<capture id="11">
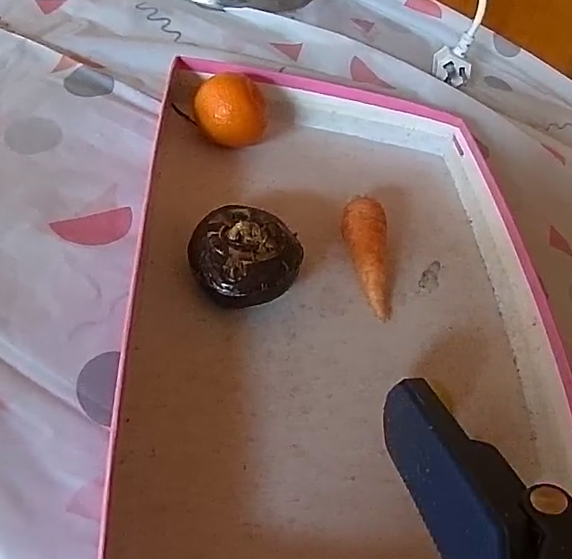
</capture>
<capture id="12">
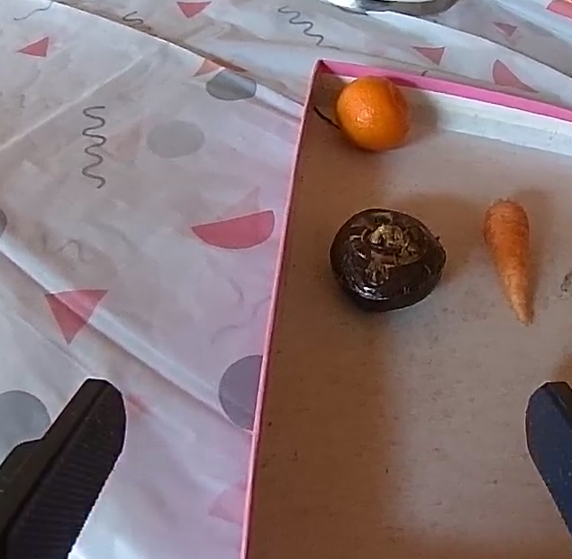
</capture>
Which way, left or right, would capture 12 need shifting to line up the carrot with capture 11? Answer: left
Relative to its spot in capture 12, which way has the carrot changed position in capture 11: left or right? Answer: left
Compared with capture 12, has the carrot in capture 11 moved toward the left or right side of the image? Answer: left
